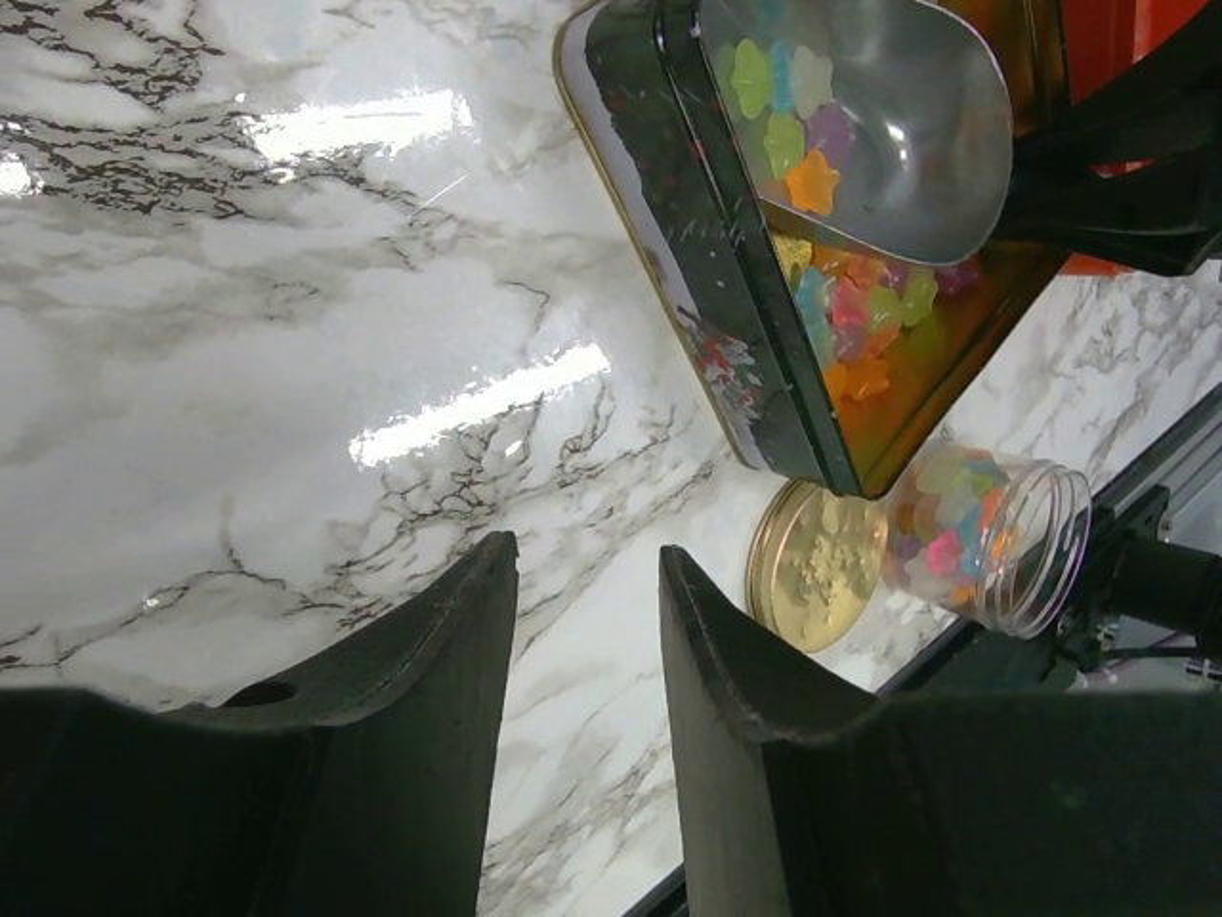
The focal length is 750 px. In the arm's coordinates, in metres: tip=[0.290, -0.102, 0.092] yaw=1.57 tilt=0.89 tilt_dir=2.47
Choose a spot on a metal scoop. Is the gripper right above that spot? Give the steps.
Metal scoop: pixel (919, 85)
Spot straight below the gripper: (423, 487)
Gap right in the image ≈ 0.171 m
Gap up in the image ≈ 0.124 m
Image right, in the arm's axes = (cos(yaw), sin(yaw)) = (cos(1.57), sin(1.57)) = (0.001, 1.000)
Image up, in the arm's axes = (-sin(yaw), cos(yaw)) = (-1.000, 0.001)
Move = gap right × image right + gap up × image up = 0.171 × (0.001, 1.000) + 0.124 × (-1.000, 0.001) = (-0.124, 0.171) m
New position = tip + move = (0.290, -0.102) + (-0.124, 0.171) = (0.166, 0.069) m
Distance to move = √((-0.124)² + 0.171²) = 0.211 m
Lined up (within 0.02 m)? 0.211 ≥ 0.02, so no
